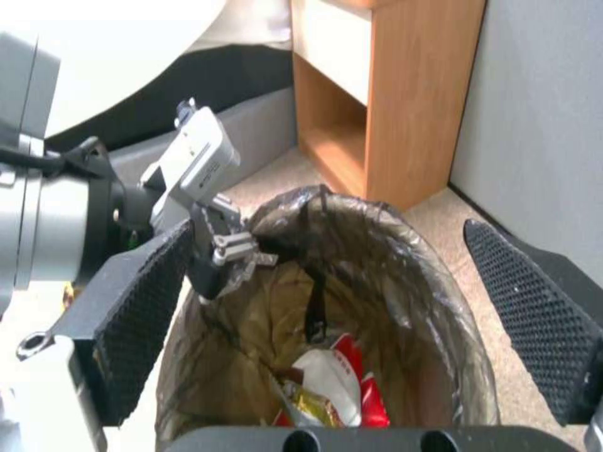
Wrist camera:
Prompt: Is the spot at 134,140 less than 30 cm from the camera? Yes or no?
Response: no

